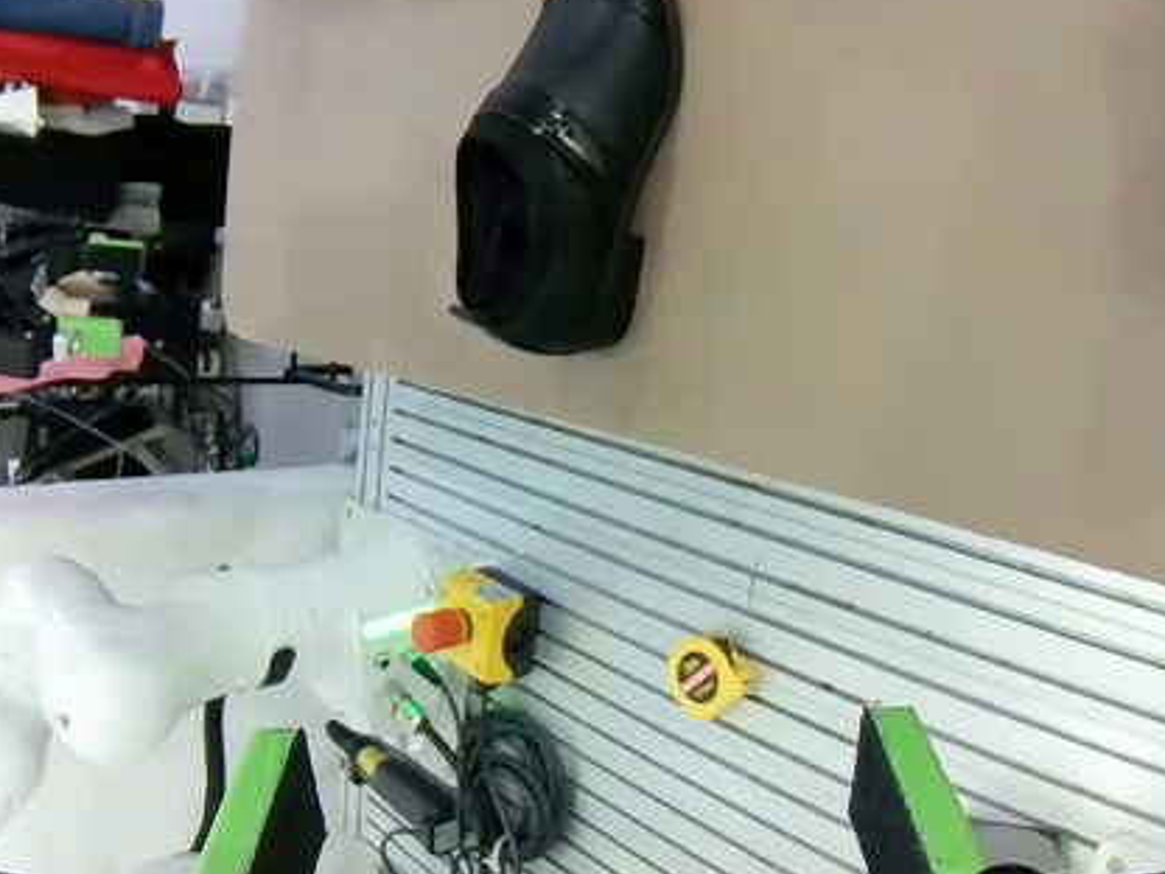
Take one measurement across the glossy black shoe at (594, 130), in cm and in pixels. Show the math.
Actual size: about 10.2 cm
Opposite edges: (482, 107), (660, 144)
Size in the image = sqrt((660 - 482)^2 + (144 - 107)^2) = 182 px
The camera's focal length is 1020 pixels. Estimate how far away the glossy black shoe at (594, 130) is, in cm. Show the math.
Distance from the camera = focal length * actual size / size in the image = 1020 * 10.2 / 182 = 57.2 cm
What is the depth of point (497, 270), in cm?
56.3
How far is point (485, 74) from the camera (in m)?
0.679
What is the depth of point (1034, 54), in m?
0.405
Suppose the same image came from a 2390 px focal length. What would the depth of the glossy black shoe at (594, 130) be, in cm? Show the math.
Distance from the camera = focal length * actual size / size in the image = 2390 * 10.2 / 182 = 133.9 cm
